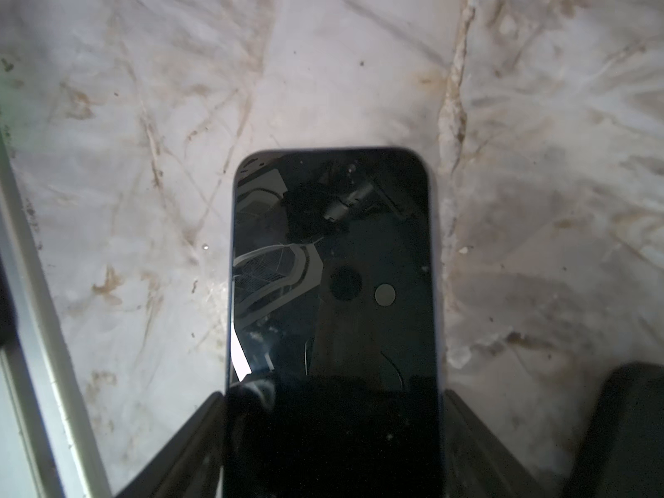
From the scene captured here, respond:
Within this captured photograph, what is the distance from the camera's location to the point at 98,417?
0.109 meters

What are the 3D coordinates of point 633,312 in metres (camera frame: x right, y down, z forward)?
(0.105, 0.021, 0.096)

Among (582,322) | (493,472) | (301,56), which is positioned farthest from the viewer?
(301,56)

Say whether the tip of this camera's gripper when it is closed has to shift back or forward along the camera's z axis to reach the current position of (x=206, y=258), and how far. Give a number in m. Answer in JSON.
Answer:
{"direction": "forward", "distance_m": 0.017}

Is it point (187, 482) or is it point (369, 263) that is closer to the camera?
point (187, 482)

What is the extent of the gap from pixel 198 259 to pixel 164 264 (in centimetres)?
1.4

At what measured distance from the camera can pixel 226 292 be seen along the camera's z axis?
0.359 feet

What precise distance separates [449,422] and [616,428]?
5.2 cm

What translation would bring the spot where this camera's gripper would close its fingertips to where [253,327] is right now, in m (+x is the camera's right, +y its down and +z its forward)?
(-0.028, -0.023, 0.006)

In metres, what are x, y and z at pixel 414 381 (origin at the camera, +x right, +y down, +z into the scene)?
(0.028, 0.042, 0.096)

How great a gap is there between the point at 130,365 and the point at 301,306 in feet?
0.236

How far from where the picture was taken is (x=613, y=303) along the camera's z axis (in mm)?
97

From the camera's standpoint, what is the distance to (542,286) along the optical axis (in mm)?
100

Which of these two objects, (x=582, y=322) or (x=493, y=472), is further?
(x=582, y=322)

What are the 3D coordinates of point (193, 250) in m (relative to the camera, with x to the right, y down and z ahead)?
(-0.056, 0.001, 0.113)

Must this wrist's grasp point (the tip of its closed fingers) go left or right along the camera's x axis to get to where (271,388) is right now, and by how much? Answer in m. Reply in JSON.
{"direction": "left", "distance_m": 0.021}

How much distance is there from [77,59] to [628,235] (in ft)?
0.787

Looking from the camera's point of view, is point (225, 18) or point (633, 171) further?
point (225, 18)

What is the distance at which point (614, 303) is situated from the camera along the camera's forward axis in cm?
9.7

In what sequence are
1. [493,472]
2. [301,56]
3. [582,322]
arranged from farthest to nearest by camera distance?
[301,56]
[582,322]
[493,472]

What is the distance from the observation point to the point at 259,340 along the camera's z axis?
0.100 metres

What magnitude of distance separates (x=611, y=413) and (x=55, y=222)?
21.8 centimetres

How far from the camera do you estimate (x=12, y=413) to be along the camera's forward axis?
0.112 meters

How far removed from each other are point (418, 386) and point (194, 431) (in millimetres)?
69

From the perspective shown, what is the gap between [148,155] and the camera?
4.73 inches

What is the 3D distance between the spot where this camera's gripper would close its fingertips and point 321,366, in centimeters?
1.2

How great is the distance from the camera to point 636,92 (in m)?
0.104
